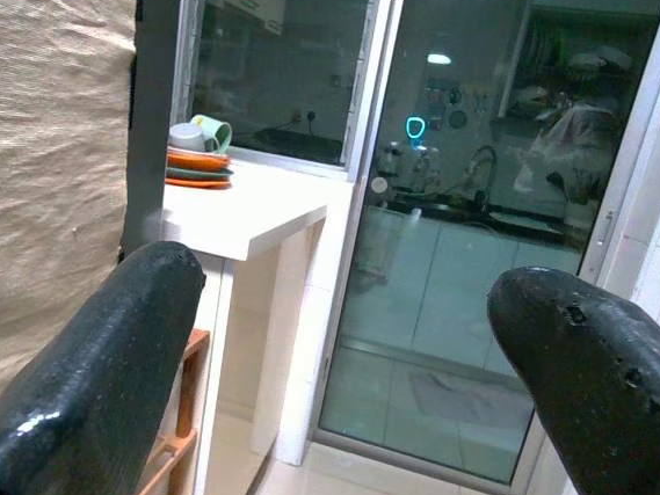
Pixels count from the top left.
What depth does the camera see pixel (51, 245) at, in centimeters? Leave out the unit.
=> 35.9
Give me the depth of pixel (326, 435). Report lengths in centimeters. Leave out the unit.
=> 135.8
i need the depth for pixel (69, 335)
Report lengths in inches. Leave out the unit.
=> 2.5
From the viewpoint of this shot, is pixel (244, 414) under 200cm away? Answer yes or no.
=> yes
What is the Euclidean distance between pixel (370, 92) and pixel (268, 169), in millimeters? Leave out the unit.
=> 315
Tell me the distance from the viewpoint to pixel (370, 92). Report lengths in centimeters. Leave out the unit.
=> 105.8
